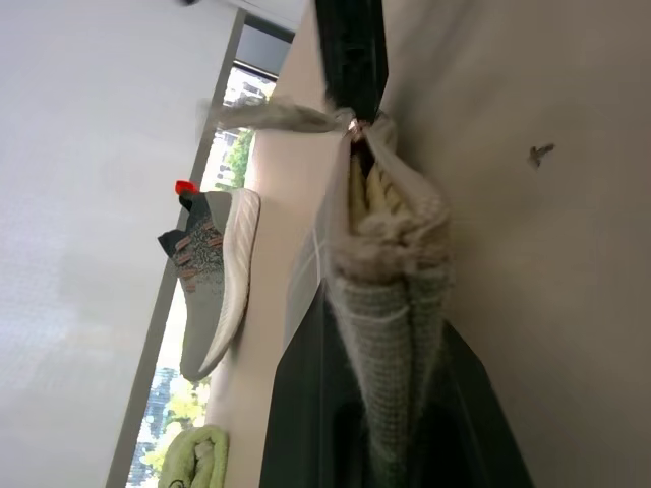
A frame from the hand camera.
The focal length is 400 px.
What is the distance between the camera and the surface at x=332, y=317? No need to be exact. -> It's 7 cm away.
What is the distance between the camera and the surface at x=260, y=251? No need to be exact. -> It's 41 cm away.
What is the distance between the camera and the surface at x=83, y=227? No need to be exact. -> It's 68 cm away.
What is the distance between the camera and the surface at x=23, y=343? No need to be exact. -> It's 61 cm away.
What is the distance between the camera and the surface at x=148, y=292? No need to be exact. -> It's 71 cm away.
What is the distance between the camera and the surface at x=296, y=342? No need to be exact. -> It's 7 cm away.
